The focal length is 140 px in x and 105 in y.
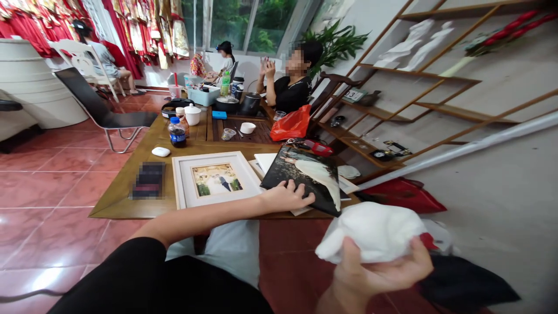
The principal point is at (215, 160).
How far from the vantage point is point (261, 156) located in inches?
21.17

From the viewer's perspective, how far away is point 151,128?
685 millimetres

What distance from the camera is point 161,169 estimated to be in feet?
1.63

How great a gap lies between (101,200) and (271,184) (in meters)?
0.46

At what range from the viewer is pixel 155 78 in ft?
10.43

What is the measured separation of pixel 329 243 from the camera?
0.23 m

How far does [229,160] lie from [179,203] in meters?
0.25

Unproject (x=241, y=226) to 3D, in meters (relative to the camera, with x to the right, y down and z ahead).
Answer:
(0.093, 0.310, 0.493)

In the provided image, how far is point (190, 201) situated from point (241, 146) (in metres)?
0.39

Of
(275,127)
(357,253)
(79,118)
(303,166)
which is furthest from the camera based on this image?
(79,118)

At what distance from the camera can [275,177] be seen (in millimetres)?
410

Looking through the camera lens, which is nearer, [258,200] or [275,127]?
[258,200]

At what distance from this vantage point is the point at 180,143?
575 mm

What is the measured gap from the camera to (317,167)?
1.549 feet

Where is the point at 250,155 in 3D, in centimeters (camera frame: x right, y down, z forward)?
(13.8, -2.7, 55.6)

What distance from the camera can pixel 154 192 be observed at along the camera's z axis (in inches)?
16.35

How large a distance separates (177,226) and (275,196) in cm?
21.5

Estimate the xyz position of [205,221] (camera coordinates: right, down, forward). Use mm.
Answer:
(-18, 150, 261)

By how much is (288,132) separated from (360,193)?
4.569ft

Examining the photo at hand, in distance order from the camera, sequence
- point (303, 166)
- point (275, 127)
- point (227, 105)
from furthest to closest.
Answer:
1. point (227, 105)
2. point (275, 127)
3. point (303, 166)

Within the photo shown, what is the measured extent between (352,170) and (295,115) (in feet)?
4.73

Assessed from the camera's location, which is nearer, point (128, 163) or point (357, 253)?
point (357, 253)

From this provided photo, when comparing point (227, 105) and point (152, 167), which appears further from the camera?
point (227, 105)
